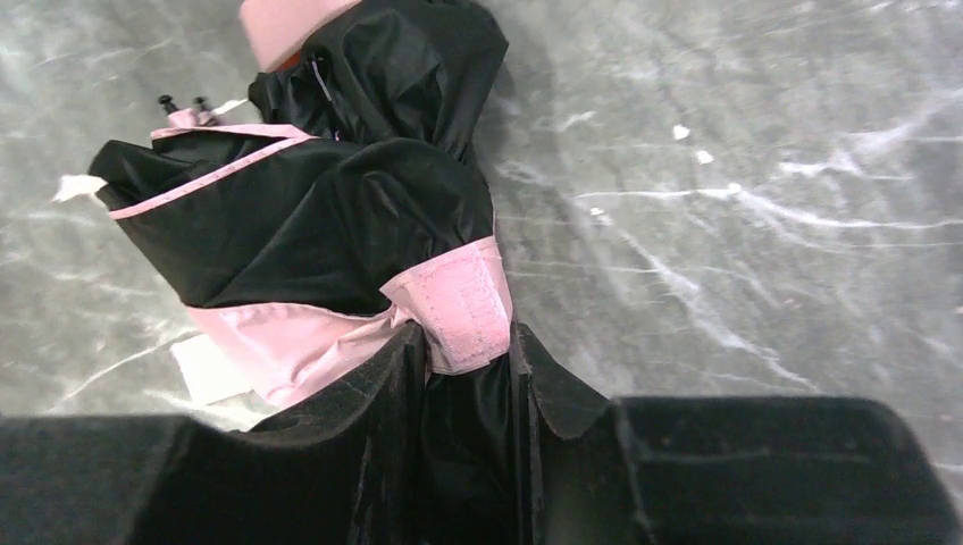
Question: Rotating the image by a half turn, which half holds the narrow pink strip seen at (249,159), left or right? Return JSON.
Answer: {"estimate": "right"}

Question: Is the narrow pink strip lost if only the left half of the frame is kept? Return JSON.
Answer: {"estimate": "no"}

